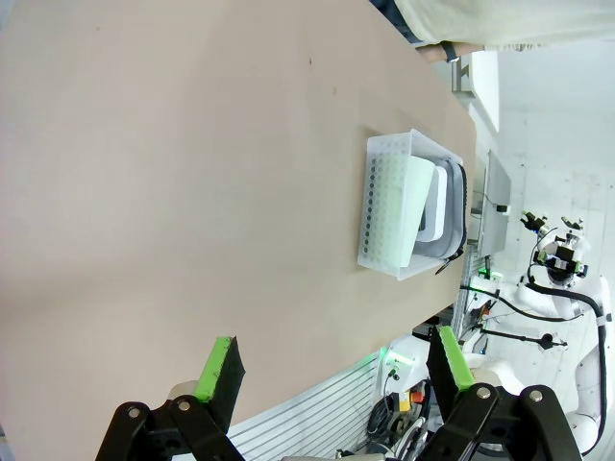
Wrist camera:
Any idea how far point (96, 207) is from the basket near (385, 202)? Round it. Around 37 cm
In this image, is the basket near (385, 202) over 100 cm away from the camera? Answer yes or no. No
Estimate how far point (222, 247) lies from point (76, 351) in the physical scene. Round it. Around 16 cm
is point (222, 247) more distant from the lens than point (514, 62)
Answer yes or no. No
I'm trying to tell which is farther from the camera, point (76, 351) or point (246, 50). Point (246, 50)
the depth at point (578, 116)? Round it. Around 277 cm
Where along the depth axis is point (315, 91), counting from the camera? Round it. Around 39 cm
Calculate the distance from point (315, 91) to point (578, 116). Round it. Around 390 cm
